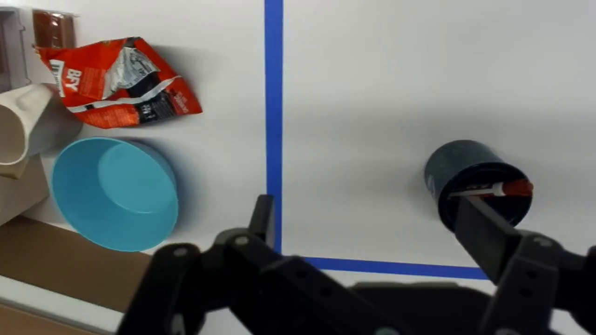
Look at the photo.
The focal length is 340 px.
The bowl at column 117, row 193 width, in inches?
7.0
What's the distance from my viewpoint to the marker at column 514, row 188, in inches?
15.3
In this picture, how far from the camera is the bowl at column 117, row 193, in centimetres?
53.6
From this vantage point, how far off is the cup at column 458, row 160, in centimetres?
41.4
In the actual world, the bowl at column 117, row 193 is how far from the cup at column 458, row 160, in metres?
0.497
